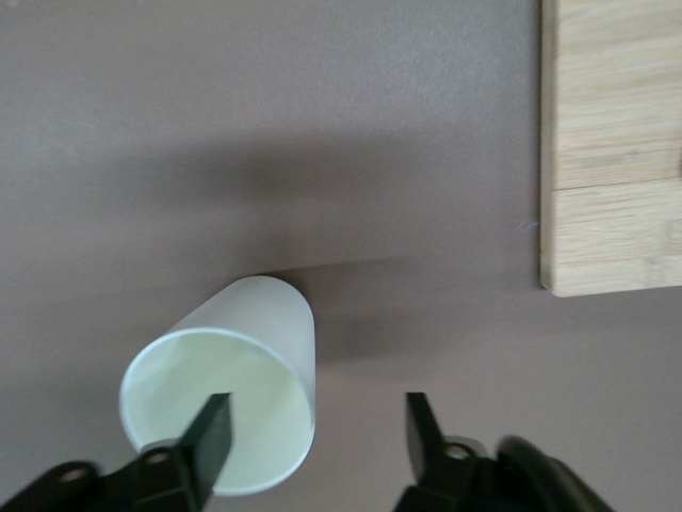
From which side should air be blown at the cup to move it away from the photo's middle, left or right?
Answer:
right
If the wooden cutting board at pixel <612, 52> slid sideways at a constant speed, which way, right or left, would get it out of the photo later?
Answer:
left
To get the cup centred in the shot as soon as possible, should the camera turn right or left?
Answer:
left
